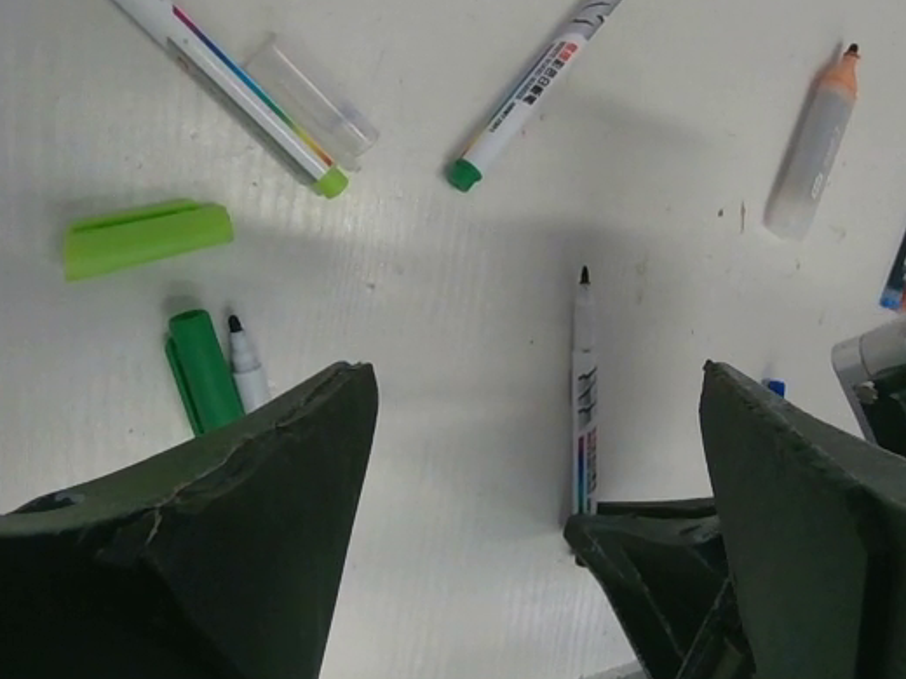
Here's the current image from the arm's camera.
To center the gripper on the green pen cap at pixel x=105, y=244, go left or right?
The answer is left.
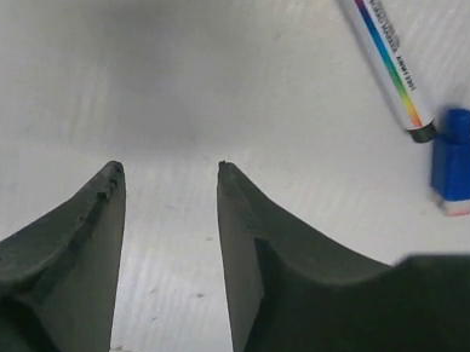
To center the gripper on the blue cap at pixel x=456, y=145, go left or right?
The answer is right.
